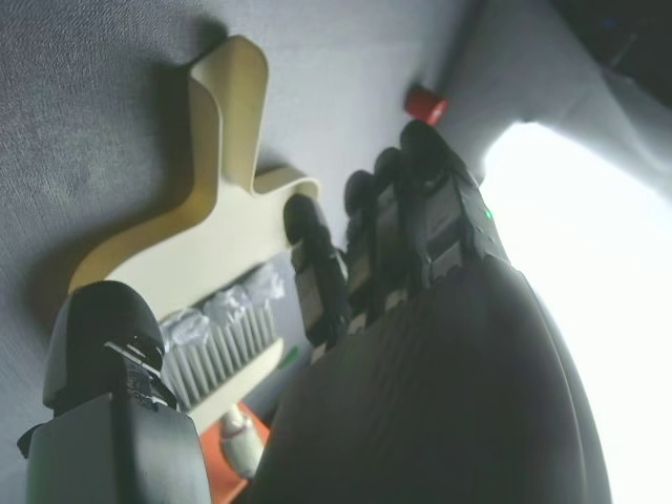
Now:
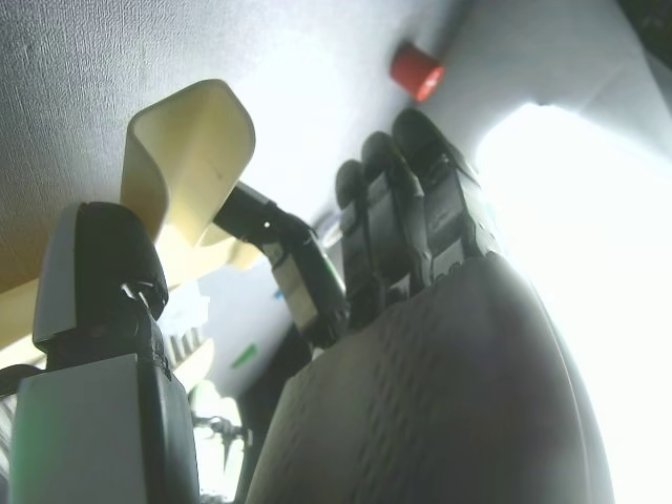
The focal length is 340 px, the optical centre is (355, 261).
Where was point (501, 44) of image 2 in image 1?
[490, 77]
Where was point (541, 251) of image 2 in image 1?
[542, 242]
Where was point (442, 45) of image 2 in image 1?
[443, 83]
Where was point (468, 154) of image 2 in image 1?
[472, 165]
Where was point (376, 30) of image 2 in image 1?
[393, 81]
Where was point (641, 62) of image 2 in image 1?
[601, 84]
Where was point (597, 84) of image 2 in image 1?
[570, 103]
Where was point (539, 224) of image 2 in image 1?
[537, 218]
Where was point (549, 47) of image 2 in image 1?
[529, 77]
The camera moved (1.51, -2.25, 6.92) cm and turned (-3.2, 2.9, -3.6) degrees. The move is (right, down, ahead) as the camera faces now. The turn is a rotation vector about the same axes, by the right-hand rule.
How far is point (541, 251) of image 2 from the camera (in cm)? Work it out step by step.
In image 1: (542, 242)
Lens distortion: small
With the camera's turn undone = (542, 242) rotated by (3.2, -2.9, 3.6) degrees = (522, 235)
Parallax in x = 522 - 541 = -19 px
Pixels from centre = 522 - 355 = 167 px
Depth = (focal length * move right - pixels from centre * move ahead) / parallax = (340 * 1.51 - 167 * 6.92) / (-19) = (513.4 - 1155.64) / (-19) = -642.24 / (-19) = 33.8 cm
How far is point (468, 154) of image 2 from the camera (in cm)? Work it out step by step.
In image 1: (472, 165)
Lens distortion: small
With the camera's turn undone = (472, 165) rotated by (3.2, -2.9, 3.6) degrees = (461, 153)
Parallax in x = 461 - 468 = -7 px, too small to triangulate
Depth by eye ~ 33.7 cm
